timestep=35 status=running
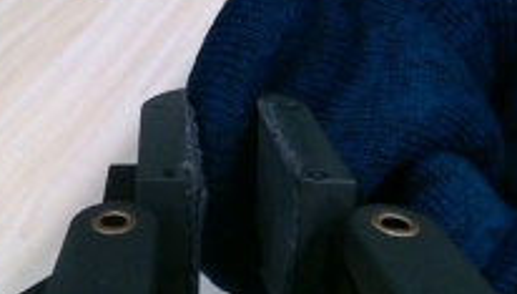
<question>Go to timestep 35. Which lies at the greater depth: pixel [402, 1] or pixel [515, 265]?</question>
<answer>The farther one is pixel [402, 1].</answer>
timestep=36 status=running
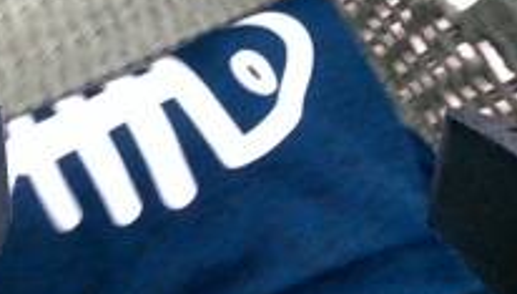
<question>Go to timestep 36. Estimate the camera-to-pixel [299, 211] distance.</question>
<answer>Estimated at 198 mm.</answer>
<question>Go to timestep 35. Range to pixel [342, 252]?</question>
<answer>It's about 77 mm away.</answer>
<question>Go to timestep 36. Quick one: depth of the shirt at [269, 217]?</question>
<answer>It's 195 mm away.</answer>
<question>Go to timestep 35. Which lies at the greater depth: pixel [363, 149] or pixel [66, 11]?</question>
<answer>Pixel [66, 11] sits farther back.</answer>
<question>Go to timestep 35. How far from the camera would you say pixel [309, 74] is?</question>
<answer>Roughly 106 mm.</answer>
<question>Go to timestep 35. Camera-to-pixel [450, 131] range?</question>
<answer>Its depth is about 103 mm.</answer>
